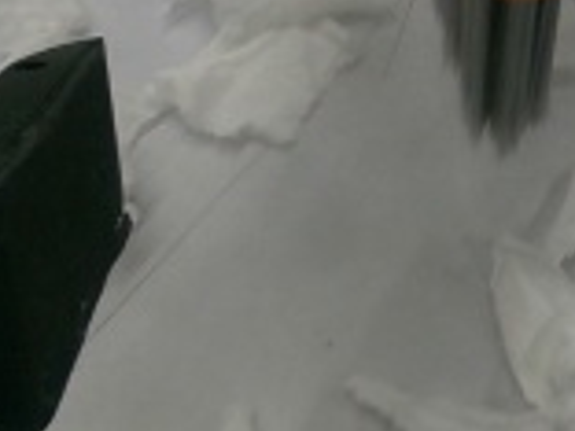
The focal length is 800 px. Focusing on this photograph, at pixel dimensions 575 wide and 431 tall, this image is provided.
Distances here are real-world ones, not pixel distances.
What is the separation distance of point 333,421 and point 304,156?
0.232 ft

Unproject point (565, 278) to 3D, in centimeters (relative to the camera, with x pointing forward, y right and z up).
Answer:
(18.8, 6.7, -1.5)

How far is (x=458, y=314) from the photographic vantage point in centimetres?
18.7

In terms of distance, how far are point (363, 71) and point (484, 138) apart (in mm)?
40

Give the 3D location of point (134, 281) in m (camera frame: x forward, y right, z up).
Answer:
(0.194, -0.036, -0.015)

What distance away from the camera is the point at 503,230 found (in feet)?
0.65

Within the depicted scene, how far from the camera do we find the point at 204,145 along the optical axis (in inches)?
8.39

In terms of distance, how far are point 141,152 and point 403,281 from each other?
7.6 centimetres

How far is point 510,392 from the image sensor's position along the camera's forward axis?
0.575 ft

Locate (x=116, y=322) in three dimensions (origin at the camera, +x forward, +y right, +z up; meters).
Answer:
(0.188, -0.039, -0.024)

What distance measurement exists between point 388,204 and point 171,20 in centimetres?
8.8

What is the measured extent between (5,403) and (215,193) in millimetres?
124

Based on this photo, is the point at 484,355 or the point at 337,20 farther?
the point at 337,20

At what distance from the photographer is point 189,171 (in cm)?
20.9

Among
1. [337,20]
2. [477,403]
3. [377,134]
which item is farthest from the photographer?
[337,20]

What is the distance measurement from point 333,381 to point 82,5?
137 mm

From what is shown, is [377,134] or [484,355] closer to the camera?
[484,355]

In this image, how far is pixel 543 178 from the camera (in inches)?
8.12

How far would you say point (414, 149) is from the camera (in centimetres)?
21.2

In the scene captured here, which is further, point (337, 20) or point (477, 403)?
point (337, 20)

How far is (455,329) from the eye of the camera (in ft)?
0.61

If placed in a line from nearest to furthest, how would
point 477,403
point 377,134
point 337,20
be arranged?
point 477,403
point 377,134
point 337,20

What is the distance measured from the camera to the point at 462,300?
0.619ft
